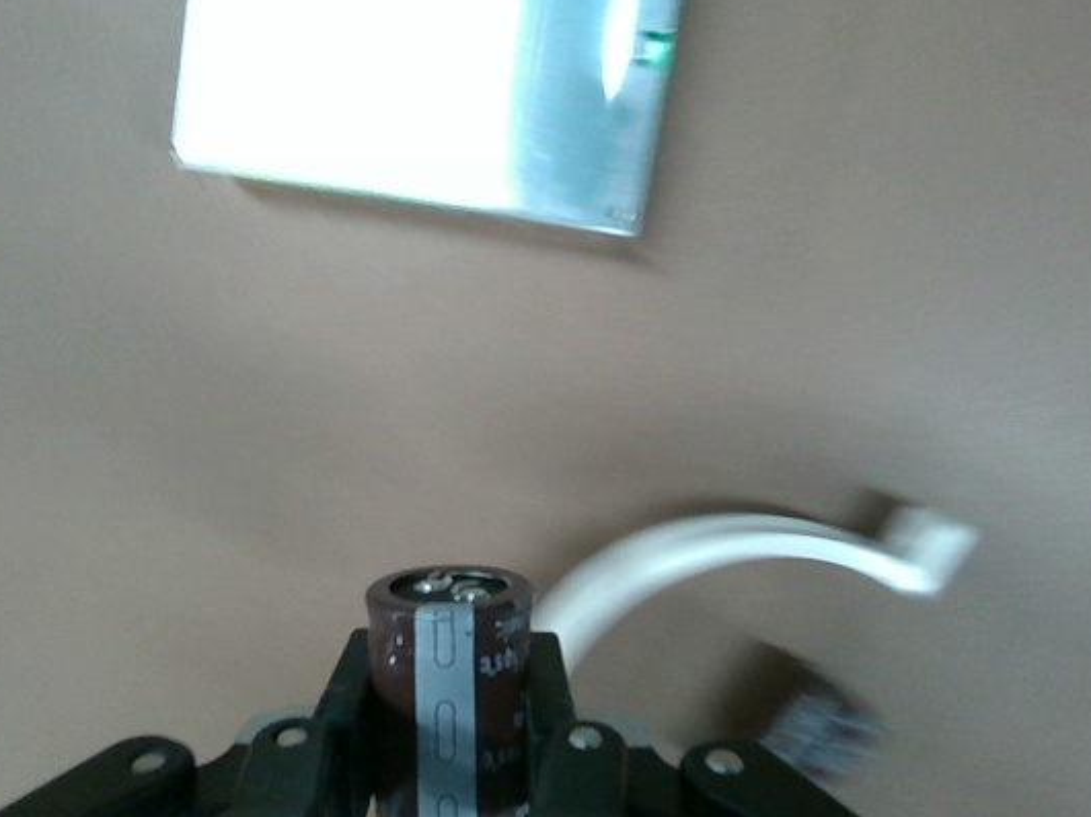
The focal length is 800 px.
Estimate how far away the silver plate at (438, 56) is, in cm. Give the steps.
Physical size: about 13.2 cm
Edge pixels: (186, 7), (670, 71)
Size in the image = sqrt((670 - 186)^2 + (71 - 7)^2) = 488 px
Depth = focal length * physical size / size in the image = 800 * 13.2 / 488 = 21.6 cm
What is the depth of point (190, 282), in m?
0.266
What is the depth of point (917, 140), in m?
0.244
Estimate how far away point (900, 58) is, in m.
0.240
